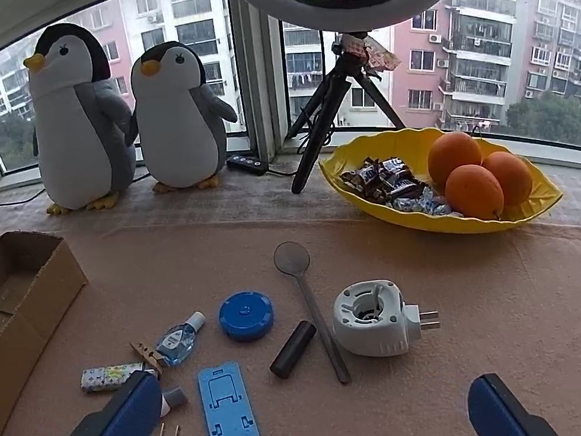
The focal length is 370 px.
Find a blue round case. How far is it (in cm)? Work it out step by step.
Pixel: (246, 315)
Opposite edges: (218, 316), (274, 316)
Span in the image = 274 - 218 = 56 px
Actual span ≈ 5.1 cm
Distance from the camera = focal length × actual span / span in the image = 370 × 5.1 / 56 = 33.7 cm
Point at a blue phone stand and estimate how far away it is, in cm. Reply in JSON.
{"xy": [226, 409], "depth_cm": 26.6}
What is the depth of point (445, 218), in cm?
34.1
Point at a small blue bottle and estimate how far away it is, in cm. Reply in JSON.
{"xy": [178, 341], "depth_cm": 30.1}
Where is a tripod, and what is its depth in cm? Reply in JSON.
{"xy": [342, 94], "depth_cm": 41.8}
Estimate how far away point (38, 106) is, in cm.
39.5
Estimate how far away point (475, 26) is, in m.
0.432
